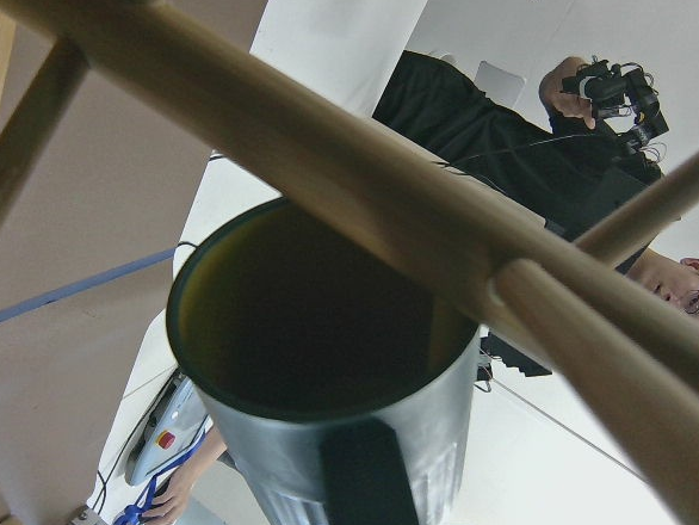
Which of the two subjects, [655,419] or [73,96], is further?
[73,96]

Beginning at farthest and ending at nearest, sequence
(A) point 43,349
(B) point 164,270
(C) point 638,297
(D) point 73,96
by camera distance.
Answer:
1. (B) point 164,270
2. (A) point 43,349
3. (D) point 73,96
4. (C) point 638,297

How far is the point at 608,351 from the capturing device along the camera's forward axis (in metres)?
0.076

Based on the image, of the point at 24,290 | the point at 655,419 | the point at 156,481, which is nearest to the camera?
the point at 655,419

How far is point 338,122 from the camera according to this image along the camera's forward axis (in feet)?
0.410

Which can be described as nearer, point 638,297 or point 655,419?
point 655,419

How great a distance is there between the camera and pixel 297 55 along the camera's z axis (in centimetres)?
70.4

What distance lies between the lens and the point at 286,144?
0.125 meters

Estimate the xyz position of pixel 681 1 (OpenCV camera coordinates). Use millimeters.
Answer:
(1162, -912, 1919)

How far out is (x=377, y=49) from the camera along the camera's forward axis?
91.4cm

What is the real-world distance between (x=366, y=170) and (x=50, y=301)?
33.9cm

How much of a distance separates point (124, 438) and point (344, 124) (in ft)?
3.130

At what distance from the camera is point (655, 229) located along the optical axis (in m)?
0.123

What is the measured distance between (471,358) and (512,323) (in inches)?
0.83

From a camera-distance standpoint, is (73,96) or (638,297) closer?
(638,297)

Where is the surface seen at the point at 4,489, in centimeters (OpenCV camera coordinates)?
(-29.4, 19.4, 47.3)

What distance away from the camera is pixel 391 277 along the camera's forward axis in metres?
0.180

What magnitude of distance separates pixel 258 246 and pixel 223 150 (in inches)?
1.63

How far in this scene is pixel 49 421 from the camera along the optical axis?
18.70 inches

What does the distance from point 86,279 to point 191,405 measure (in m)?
0.700

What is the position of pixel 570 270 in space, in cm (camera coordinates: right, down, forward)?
(4.4, 0.2, 11.0)

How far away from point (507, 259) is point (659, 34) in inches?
90.43

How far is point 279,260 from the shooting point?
175 mm
